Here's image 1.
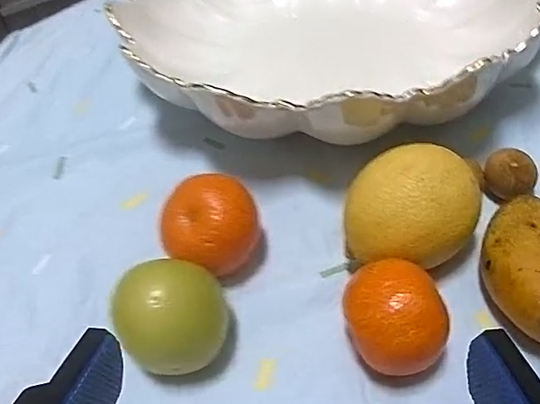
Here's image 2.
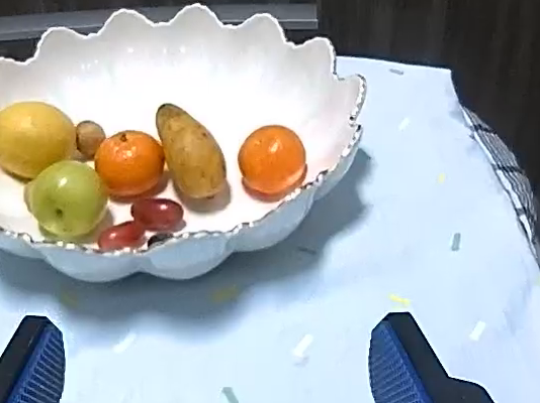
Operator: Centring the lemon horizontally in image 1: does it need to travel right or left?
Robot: Left.
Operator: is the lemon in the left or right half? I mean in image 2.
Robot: Left.
